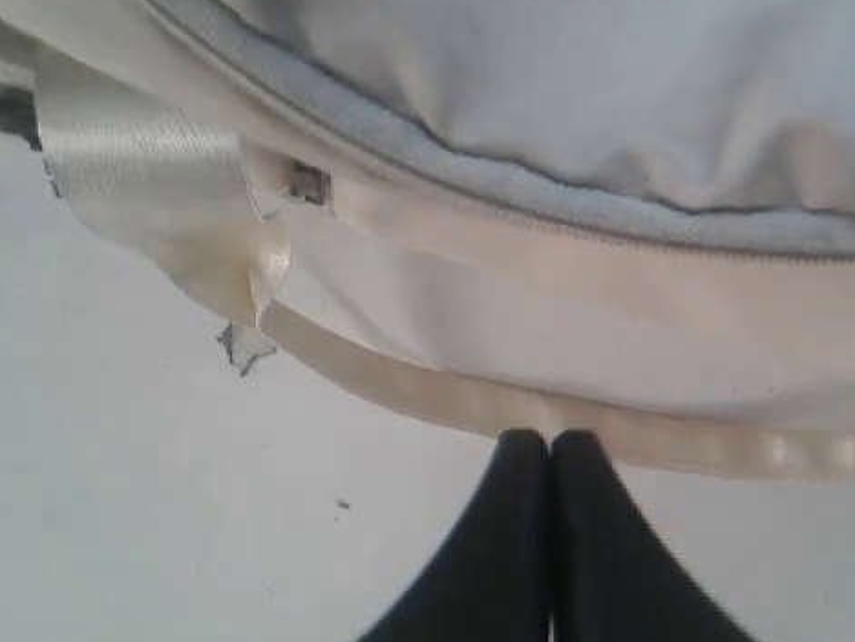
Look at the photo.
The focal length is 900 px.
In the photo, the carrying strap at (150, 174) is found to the left of the gripper.
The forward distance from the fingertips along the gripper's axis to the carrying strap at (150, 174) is 0.08 m.
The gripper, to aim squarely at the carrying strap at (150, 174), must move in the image up.
